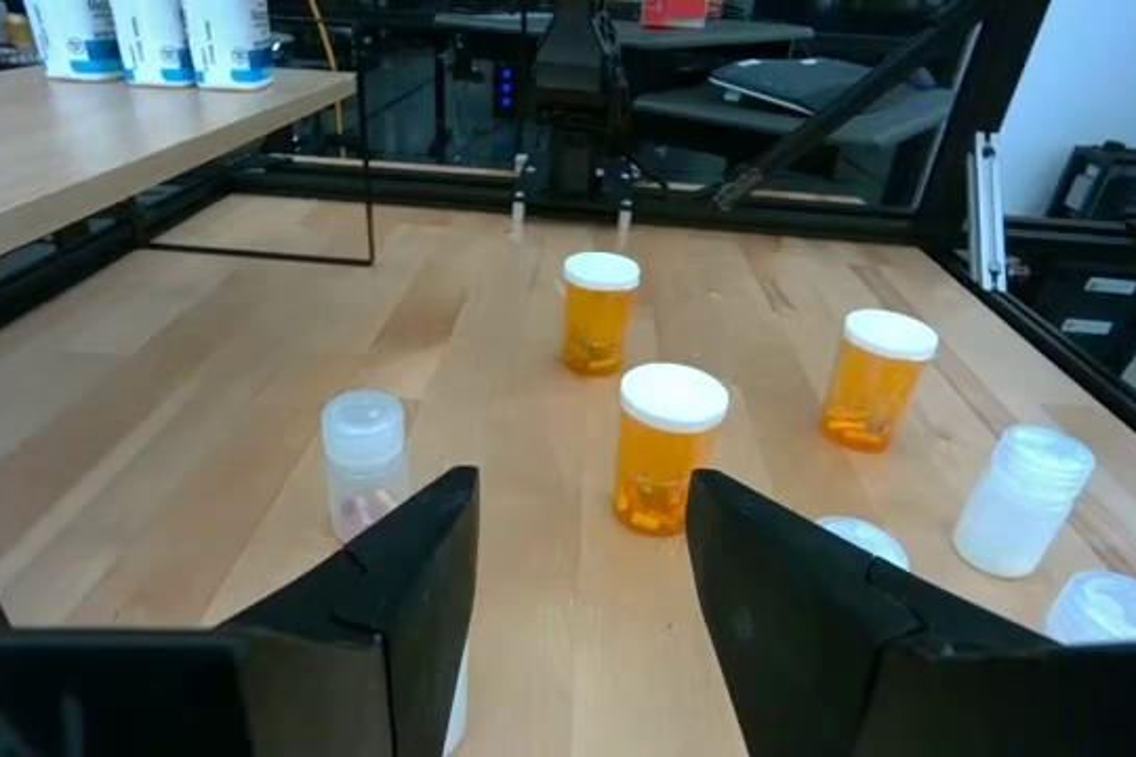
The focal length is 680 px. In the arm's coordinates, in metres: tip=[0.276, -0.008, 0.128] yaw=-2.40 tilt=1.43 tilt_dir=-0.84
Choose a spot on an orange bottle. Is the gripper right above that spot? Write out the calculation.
Orange bottle: at (890, 343)
Going straight down, the gripper lands: below the picture
Offset right in the picture ≈ 0.179 m
Offset up in the picture ≈ 0.225 m
Picture right, in the arm's axes = (cos(yaw), sin(yaw)) = (cos(-2.40), sin(-2.40)) = (-0.737, -0.675)
Picture up, in the arm's axes = (-sin(yaw), cos(yaw)) = (0.675, -0.737)
Move = offset right * picture right + offset up * picture up = 0.179 * (-0.737, -0.675) + 0.225 * (0.675, -0.737) = (0.020, -0.287) m
New position = tip + move = (0.276, -0.008) + (0.020, -0.287) = (0.296, -0.295) m
Length of the move = sqrt(0.020^2 + (-0.287)^2) = 0.288 m
Lined up (within 0.02 m)? 0.288 >= 0.02, so no
